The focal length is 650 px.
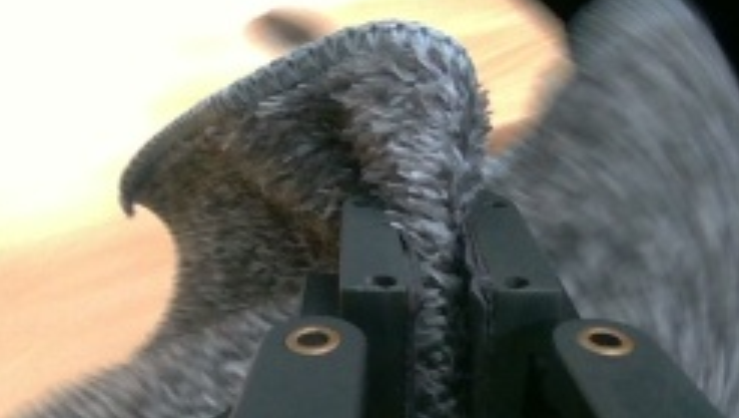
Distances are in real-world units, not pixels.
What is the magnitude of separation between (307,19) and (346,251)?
1.337ft

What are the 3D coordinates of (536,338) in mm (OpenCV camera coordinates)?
(22, 17, 84)

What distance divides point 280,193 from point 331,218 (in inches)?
0.47

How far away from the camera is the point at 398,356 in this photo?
0.086 m

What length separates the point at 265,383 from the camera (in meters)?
0.069

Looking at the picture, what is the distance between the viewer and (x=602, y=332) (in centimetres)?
7.7

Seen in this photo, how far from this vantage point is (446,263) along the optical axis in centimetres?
10.1

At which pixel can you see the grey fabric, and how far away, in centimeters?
(407, 130), 11.4 centimeters

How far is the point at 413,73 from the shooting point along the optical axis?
11.8 cm

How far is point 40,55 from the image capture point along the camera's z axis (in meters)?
0.362

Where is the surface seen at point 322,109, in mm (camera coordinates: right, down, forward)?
(-8, -18, 122)

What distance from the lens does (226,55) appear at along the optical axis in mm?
415

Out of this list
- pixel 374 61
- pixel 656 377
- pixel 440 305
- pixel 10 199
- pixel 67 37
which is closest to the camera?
pixel 656 377

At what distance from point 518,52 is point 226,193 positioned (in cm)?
45.4

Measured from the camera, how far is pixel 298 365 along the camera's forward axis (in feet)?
0.237

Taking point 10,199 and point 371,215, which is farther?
point 10,199

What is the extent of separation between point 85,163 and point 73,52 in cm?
8.8

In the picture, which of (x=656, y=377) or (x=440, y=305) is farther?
(x=440, y=305)
